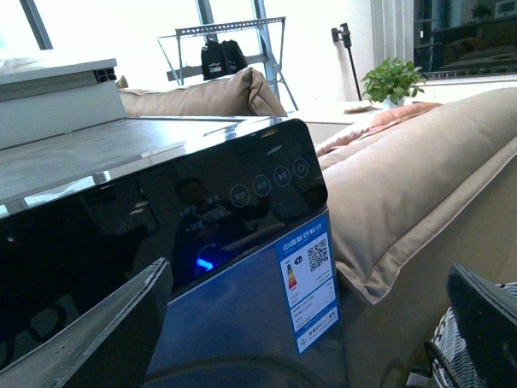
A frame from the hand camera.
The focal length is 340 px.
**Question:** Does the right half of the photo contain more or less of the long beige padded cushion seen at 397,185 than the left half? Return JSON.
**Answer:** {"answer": "more"}

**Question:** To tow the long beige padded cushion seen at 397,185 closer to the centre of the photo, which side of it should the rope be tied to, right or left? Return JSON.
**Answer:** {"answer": "left"}

